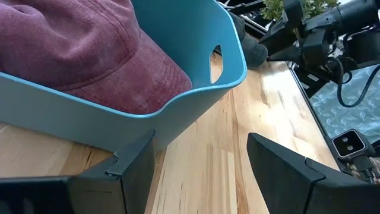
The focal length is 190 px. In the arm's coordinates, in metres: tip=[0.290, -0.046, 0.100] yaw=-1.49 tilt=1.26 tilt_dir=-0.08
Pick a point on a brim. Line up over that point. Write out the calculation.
Brim: at (142, 71)
Spot straight below the gripper: (155, 205)
Error right in the picture ≈ -0.049 m
Error up in the picture ≈ 0.081 m
Picture right, in the arm's axes = (cos(yaw), sin(yaw)) = (cos(-1.49), sin(-1.49)) = (0.081, -0.997)
Picture up, in the arm's axes = (-sin(yaw), cos(yaw)) = (0.997, 0.081)
Move = error right · picture right + error up · picture up = -0.049 · (0.081, -0.997) + 0.081 · (0.997, 0.081) = (0.077, 0.055) m
New position = tip + move = (0.290, -0.046) + (0.077, 0.055) = (0.367, 0.009) m
Distance to move = √(0.077² + 0.055²) = 0.095 m
Lined up to begin with (within 0.02 m)? 0.095 ≥ 0.02, so no
